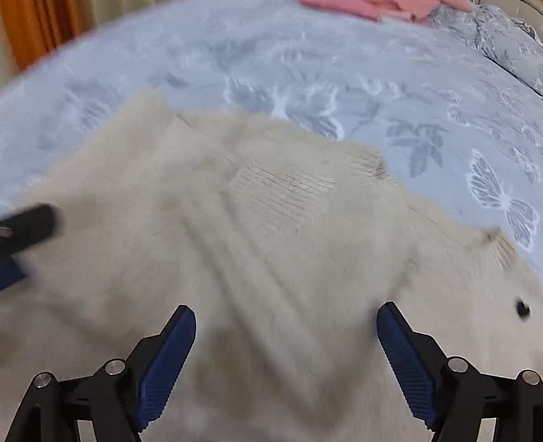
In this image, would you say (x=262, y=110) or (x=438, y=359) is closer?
(x=438, y=359)

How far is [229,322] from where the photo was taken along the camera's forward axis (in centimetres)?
15.2

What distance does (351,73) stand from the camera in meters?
0.351

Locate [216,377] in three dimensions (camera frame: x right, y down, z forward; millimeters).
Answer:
(-31, 84, 134)

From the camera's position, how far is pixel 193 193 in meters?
0.199

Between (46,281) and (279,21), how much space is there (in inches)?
22.79

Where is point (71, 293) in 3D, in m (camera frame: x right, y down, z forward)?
(-0.136, 0.046, 0.152)

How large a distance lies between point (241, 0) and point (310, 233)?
28.18 inches

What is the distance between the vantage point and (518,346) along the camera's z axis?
5.87 inches

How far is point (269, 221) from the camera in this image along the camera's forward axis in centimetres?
19.3

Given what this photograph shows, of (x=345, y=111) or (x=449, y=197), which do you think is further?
(x=345, y=111)

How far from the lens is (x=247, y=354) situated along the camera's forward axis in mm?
142

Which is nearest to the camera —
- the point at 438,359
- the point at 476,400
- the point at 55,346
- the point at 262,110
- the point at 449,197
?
the point at 476,400

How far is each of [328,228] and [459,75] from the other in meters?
0.524

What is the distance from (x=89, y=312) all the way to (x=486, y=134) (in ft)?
1.637

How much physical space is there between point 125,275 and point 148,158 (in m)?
0.102

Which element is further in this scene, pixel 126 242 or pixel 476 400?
pixel 126 242

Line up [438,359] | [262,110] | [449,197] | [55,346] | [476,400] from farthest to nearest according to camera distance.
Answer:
[262,110] > [449,197] > [55,346] > [438,359] > [476,400]

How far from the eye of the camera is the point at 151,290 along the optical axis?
160mm

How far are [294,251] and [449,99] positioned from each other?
383 millimetres

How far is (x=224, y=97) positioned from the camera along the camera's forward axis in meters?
0.290

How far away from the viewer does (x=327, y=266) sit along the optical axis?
177 millimetres

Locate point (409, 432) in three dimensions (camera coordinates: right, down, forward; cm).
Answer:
(7.9, 12.1, 11.4)
